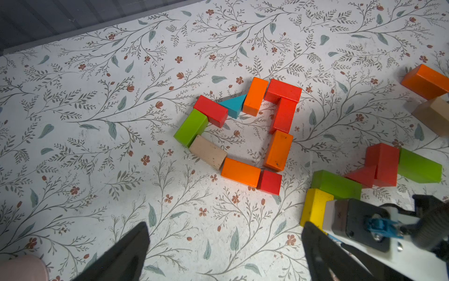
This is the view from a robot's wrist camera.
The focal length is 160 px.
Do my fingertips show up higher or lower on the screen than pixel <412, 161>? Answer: lower
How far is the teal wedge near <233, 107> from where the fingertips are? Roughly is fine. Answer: 9 inches
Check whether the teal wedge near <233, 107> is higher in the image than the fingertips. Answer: yes
